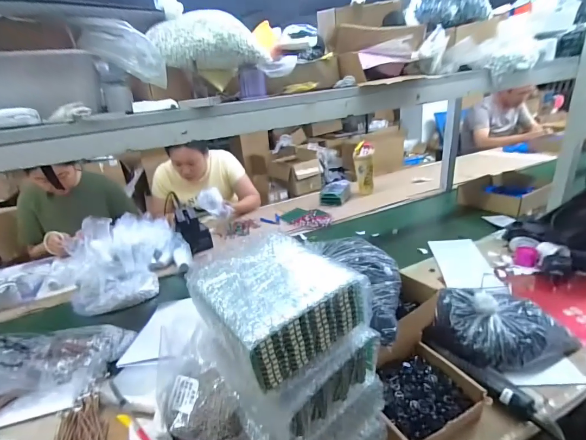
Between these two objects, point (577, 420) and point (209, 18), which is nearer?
point (209, 18)

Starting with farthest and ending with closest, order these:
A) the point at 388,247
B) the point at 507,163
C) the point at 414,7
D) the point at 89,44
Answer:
1. the point at 507,163
2. the point at 388,247
3. the point at 414,7
4. the point at 89,44

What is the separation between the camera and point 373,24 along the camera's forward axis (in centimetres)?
79.1

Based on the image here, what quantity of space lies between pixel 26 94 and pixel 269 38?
0.466 m

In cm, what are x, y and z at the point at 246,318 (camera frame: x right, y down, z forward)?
(-4.4, 9.3, 29.7)

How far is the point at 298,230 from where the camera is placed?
4.087ft

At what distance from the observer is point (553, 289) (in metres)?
0.781

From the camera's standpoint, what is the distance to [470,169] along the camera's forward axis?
1798mm

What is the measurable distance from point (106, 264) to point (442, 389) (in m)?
0.937

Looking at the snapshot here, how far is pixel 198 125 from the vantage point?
0.585 m

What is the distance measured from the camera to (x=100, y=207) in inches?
53.74

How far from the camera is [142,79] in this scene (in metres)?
0.528

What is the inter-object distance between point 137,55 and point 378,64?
0.505m

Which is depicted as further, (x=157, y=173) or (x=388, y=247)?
(x=157, y=173)

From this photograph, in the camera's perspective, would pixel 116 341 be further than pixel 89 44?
Yes

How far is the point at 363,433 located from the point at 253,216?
1060mm

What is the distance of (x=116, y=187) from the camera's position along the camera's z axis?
56.01 inches

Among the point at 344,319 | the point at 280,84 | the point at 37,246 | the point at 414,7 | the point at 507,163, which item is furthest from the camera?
the point at 507,163

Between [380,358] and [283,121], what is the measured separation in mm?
488

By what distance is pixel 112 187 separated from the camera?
1.399 metres

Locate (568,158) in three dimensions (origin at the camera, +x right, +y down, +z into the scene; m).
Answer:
(0.871, -0.190, 1.080)

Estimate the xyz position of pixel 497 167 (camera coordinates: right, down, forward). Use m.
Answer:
(1.049, -0.264, 1.734)

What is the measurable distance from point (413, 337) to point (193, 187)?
1.246m
